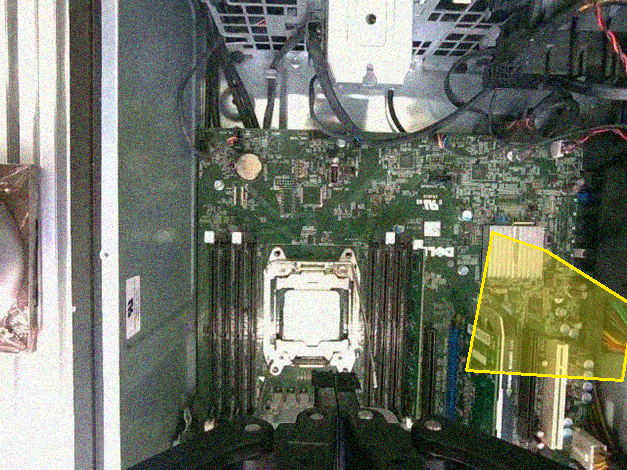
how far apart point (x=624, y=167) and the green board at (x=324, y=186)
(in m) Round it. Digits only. 0.21
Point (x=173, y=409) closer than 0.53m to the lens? yes
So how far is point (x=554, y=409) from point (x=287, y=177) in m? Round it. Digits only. 0.29
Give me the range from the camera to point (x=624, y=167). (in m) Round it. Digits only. 0.27
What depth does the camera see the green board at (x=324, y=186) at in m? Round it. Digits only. 0.31
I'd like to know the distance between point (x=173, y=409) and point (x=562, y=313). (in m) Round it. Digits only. 0.31
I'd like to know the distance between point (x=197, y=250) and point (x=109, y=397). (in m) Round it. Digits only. 0.16
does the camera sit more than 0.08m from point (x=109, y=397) yes
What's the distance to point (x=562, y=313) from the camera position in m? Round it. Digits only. 0.32
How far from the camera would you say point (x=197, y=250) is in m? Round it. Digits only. 0.31
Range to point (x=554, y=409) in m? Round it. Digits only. 0.31
